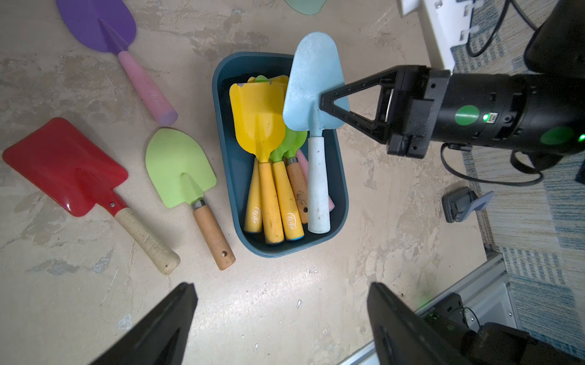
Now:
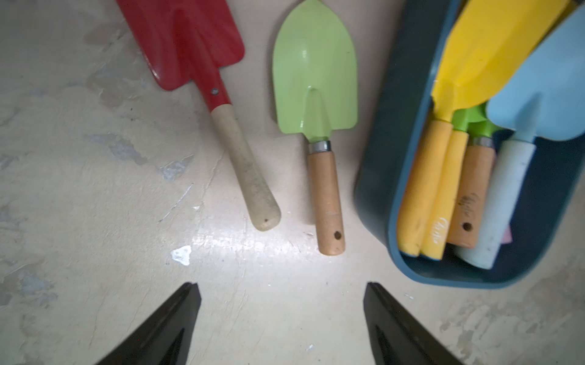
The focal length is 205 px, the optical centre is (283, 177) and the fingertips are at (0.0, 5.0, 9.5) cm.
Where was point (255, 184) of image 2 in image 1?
[154, 247]
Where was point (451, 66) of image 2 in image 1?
[253, 133]
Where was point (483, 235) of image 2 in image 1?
[312, 210]
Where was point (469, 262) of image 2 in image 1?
[312, 232]
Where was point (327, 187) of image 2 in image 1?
[207, 227]
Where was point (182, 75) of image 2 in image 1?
[88, 203]
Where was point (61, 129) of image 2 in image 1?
[7, 274]
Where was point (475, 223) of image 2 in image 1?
[307, 206]
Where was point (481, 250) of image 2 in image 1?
[314, 221]
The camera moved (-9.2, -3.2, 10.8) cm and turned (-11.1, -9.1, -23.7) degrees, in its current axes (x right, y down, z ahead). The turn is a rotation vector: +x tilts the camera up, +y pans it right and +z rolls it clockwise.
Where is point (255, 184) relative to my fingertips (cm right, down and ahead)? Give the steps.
Same point in image 1: (154, 247)
Lens distortion: small
With the camera's turn undone = (154, 247) rotated by (11.1, 9.1, 23.7) degrees = (190, 157)
Shift in x = 190 − 255 = -65 px
Pixels from centre = 190 − 283 = -93 px
Depth = (focal length × move right − pixels from centre × move ahead) ÷ shift = (205 × (-9.2) − (-93) × 10.8) ÷ (-65) = (-1886 − (-1004.4)) ÷ (-65) = -881.6 ÷ (-65) = 13.6 cm
Right of the camera = (x − centre x) × depth ÷ focal length = (255 − 283) × 13.6 ÷ 205 = -1.9 cm
Down from the camera = (y − centre y) × depth ÷ focal length = (184 − 177) × 13.6 ÷ 205 = 0.5 cm
From the fingertips = (right, down, depth) − fingertips = (-1.9, 0.5, 13.6) − (0.0, 5.0, 9.5) = (-1.9, -4.5, 4.1) cm
If I closed now, would that point be between the fingertips? no
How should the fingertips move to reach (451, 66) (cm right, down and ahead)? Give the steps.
Same point in image 1: (253, 133)
Lens distortion: small
With the camera's turn undone = (253, 133) rotated by (11.1, 9.1, 23.7) degrees = (314, 88)
Shift in x = 314 − 451 = -137 px
Pixels from centre = 314 − 283 = 31 px
Depth = (focal length × move right − pixels from centre × move ahead) ÷ shift = (205 × (-9.2) − 31 × 10.8) ÷ (-137) = (-1886 − 334.8) ÷ (-137) = -2220.8 ÷ (-137) = 16.2 cm
Right of the camera ≈ 13.4 cm
Down from the camera ≈ -8.3 cm
From the fingertips = (right, down, depth) − fingertips = (13.4, -8.3, 16.2) − (0.0, 5.0, 9.5) = (13.4, -13.3, 6.7) cm
If I closed now, would that point be between the fingertips? no
